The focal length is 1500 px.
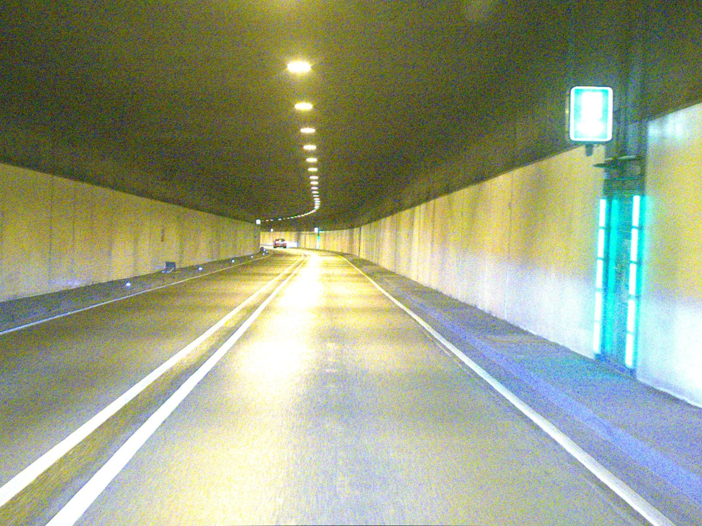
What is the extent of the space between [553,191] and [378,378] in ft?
21.4

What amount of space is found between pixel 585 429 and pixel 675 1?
4611mm

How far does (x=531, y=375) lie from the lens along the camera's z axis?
16.8 metres

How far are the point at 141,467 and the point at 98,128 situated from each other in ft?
97.7

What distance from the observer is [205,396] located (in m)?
14.6

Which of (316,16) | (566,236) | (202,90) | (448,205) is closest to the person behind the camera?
(566,236)

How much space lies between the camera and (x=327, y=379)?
55.3 ft

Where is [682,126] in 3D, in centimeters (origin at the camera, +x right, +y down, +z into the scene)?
(313, -128, 1419)

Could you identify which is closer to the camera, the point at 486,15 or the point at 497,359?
the point at 497,359

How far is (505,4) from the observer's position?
21.3 metres

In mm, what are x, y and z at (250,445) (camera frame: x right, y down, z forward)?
(-752, 1357, 11265)

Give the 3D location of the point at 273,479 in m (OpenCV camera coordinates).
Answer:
(-0.50, 1.39, 9.71)

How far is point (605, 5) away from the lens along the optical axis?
1885 centimetres

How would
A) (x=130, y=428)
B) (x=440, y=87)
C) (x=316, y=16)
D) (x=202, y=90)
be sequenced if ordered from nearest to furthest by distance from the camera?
1. (x=130, y=428)
2. (x=316, y=16)
3. (x=440, y=87)
4. (x=202, y=90)

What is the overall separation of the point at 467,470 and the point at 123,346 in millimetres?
11282

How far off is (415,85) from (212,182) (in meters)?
43.3

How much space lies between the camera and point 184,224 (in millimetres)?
61736

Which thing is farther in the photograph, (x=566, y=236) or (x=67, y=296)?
(x=67, y=296)

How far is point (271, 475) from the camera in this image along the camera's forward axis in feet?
32.5

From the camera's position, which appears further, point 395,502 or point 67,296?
point 67,296

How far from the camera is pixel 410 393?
15.5 metres

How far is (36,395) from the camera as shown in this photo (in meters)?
14.3

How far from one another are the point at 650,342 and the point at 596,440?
3.25m
